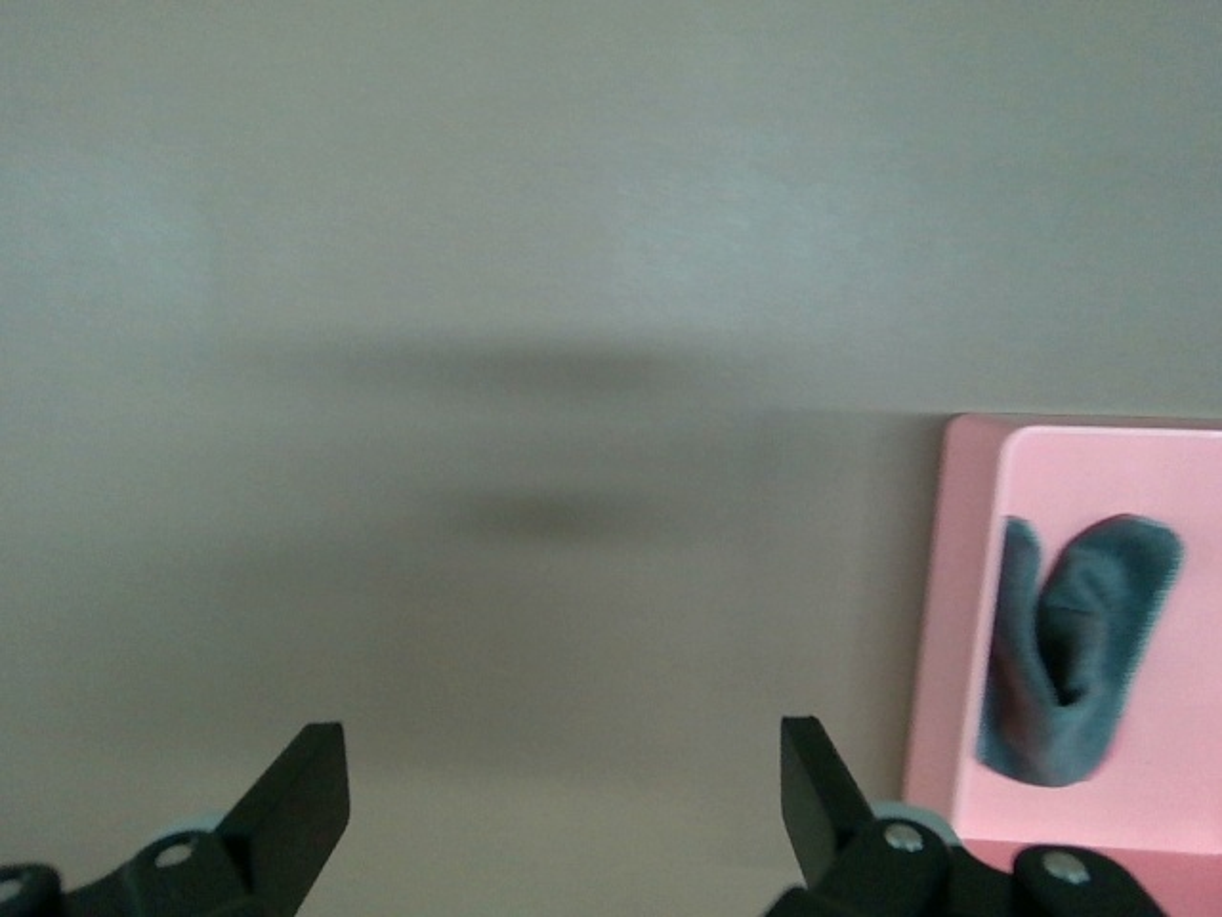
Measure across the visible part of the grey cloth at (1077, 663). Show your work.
Real span ≈ 17.0 cm
Edge pixels: (1062, 786), (1095, 526)
Span in the image = sqrt((1095 - 1062)^2 + (786 - 526)^2) = 262 px
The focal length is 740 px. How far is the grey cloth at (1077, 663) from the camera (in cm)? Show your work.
Distance from the camera = focal length * real span / span in the image = 740 * 17.0 / 262 = 48.0 cm
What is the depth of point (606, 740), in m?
0.518
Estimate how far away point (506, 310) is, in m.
0.461
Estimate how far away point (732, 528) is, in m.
0.480
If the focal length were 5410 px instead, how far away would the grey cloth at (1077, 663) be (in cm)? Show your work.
Distance from the camera = focal length * real span / span in the image = 5410 * 17.0 / 262 = 351.0 cm
